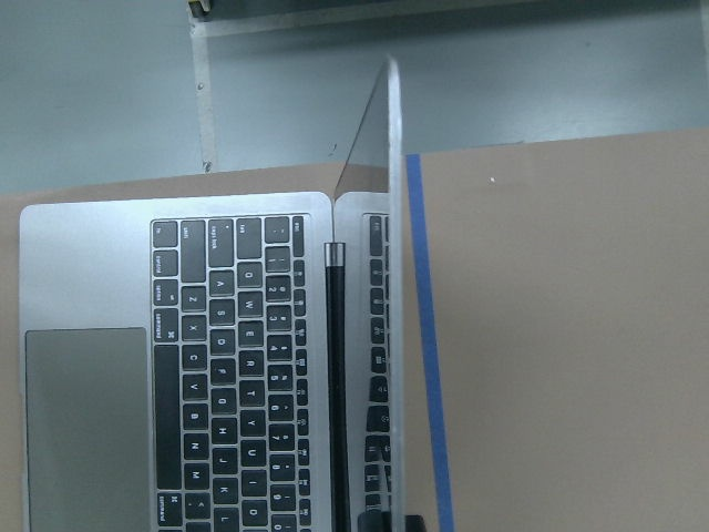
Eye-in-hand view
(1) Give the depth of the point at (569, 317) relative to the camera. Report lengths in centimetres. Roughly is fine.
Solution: 35 centimetres
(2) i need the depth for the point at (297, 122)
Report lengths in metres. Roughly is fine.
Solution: 1.22 metres
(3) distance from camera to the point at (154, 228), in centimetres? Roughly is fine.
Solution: 35 centimetres
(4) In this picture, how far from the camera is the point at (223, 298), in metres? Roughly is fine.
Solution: 0.34 metres
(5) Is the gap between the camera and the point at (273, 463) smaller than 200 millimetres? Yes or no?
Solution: No
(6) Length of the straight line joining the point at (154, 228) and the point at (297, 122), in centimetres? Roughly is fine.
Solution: 93 centimetres
